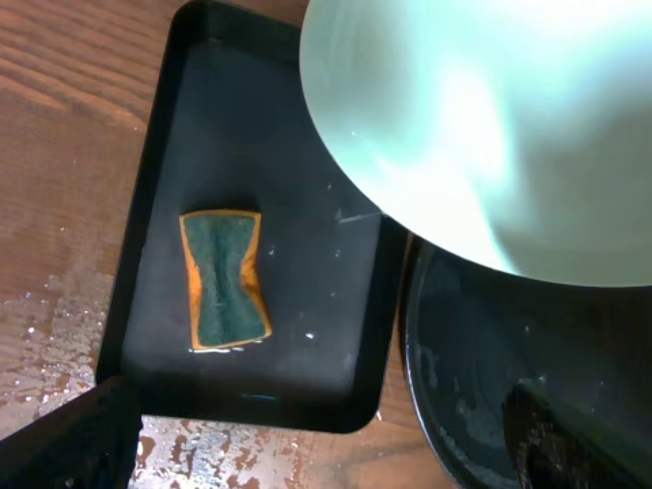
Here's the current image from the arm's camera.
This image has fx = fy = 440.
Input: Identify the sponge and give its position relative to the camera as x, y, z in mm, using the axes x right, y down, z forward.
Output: (-63, 53, 300)
